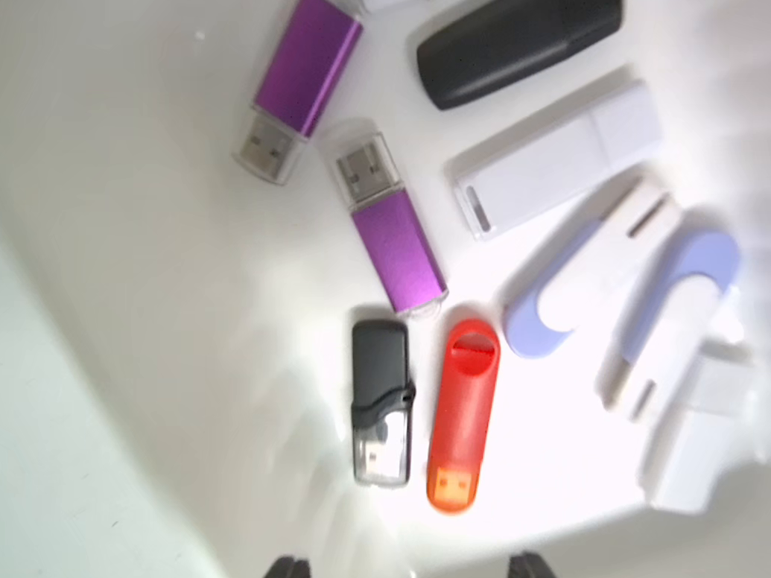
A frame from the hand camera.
[INFO] the black usb flash drive @ (561, 10) camera depth: 12.4 centimeters.
[INFO] required jaw opening for the red usb flash drive @ (471, 348): 1.7 centimeters.
[INFO] the red usb flash drive @ (471, 348) end-to-end length: 6.4 centimeters.
